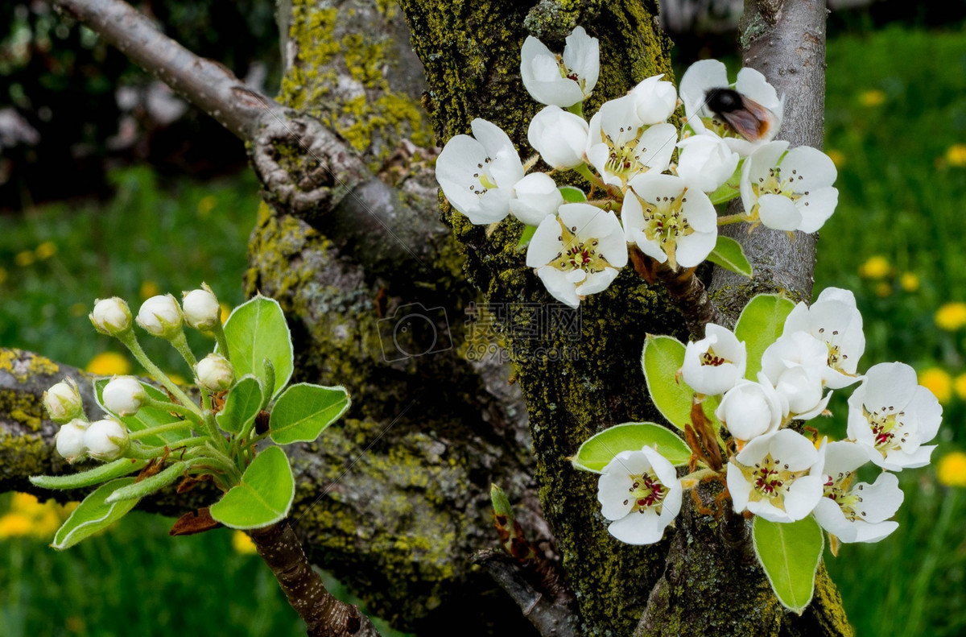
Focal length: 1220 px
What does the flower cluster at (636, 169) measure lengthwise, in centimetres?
11.2 cm
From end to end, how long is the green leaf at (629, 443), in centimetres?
3.3 cm
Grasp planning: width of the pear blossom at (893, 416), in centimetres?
3.1 cm
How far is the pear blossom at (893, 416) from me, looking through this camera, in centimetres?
35.8 cm
